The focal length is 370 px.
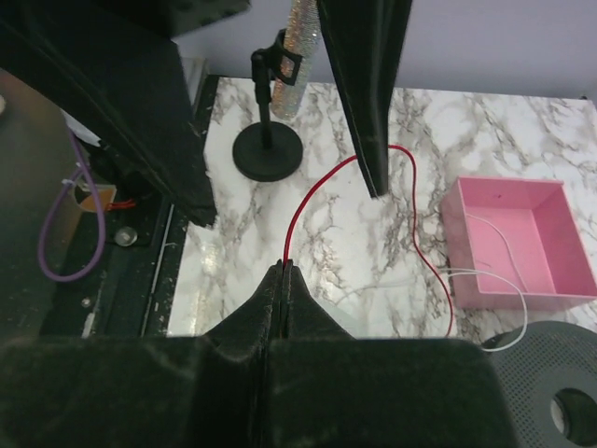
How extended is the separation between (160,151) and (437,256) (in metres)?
0.475

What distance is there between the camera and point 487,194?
1.755 feet

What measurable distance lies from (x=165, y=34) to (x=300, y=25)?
10.31 inches

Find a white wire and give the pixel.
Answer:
(505, 241)

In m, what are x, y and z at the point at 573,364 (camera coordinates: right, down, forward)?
(0.304, 0.154, 0.404)

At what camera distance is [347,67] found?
0.309ft

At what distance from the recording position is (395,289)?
506 millimetres

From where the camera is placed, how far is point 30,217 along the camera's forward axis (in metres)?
0.532

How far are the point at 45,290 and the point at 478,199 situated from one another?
62.5cm

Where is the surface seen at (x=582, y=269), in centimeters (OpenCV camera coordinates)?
(35.8, 5.5, 46.1)

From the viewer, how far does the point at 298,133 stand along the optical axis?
62.7 cm

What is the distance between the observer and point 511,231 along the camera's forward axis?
0.549 meters

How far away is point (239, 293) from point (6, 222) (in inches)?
14.17

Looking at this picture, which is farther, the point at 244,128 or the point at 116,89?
the point at 244,128

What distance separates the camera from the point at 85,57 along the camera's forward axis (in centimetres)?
10.6

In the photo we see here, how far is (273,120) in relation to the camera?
2.083 feet

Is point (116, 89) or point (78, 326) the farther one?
point (78, 326)

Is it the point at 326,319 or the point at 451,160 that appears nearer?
the point at 326,319
